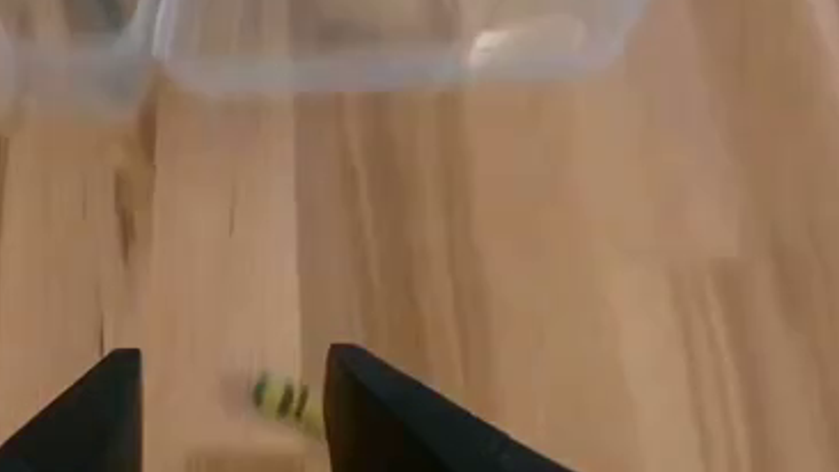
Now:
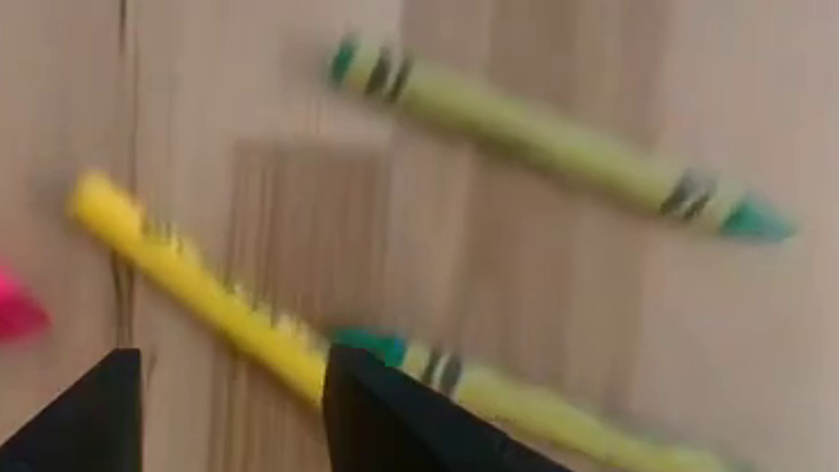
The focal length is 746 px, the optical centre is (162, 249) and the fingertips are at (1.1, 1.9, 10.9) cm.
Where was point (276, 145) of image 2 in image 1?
[218, 455]
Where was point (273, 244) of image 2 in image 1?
out of view
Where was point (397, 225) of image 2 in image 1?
out of view
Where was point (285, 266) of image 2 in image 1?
out of view
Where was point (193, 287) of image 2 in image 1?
out of view
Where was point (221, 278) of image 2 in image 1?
out of view
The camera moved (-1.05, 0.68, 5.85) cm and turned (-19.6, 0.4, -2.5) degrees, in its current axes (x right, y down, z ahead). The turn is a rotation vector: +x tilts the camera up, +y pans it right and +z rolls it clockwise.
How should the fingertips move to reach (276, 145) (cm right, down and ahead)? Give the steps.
Match in image 1: (218, 455)
Lens distortion: small
Without the rotation = (218, 455) rotated by (19.6, -0.4, 2.5) degrees = (208, 197)
Shift in x = 208 − 276 = -68 px
Pixels from centre = 208 − 162 = 46 px
Depth = (focal length × move right − pixels from centre × move ahead) / shift = (746 × (-1.05) − 46 × 5.85) / (-68) = (-783.3 − 269.1) / (-68) = -1052.4 / (-68) = 15.5 cm
Right of the camera = (x − centre x) × depth / focal length = (276 − 162) × 15.5 / 746 = 2.4 cm
Down from the camera = (y − centre y) × depth / focal length = (145 − 249) × 15.5 / 746 = -2.2 cm
From the fingertips = (right, down, depth) − fingertips = (2.4, -2.2, 15.5) − (1.1, 1.9, 10.9) = (1.3, -4.1, 4.6) cm
Is that point where the fingertips would close? no
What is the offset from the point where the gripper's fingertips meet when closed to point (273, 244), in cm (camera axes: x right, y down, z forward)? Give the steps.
Match in image 1: out of view, so can't triangulate
Depth by eye ≈ 14.8 cm
Right of the camera = (x − centre x) × depth / focal length = (273 − 162) × 14.8 / 746 = 2.2 cm
Down from the camera = (y − centre y) × depth / focal length = (244 − 249) × 14.8 / 746 = -0.1 cm
From the fingertips = (right, down, depth) − fingertips = (2.2, -0.1, 14.8) − (1.1, 1.9, 10.9) = (1.1, -2.0, 3.9) cm
Is that point where the fingertips would close? no
